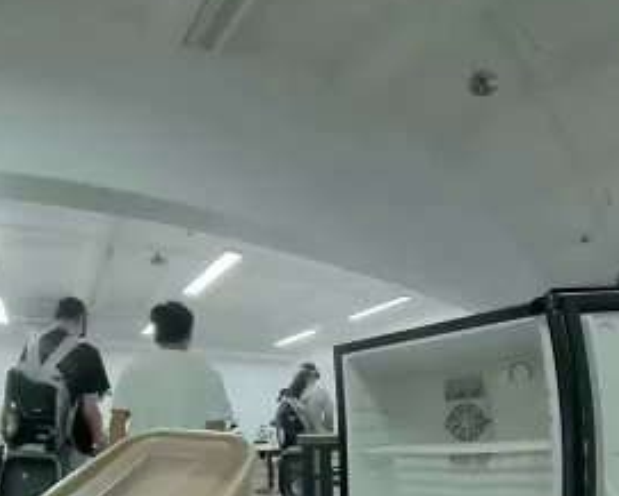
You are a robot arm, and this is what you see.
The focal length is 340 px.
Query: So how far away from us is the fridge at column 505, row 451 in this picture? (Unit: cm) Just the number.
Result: 49.2
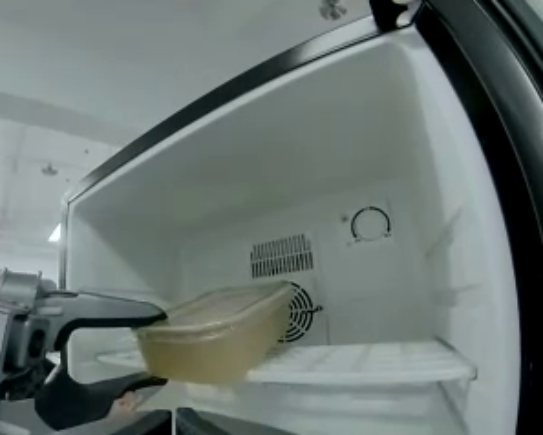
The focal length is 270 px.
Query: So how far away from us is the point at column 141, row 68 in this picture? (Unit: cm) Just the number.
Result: 162.3
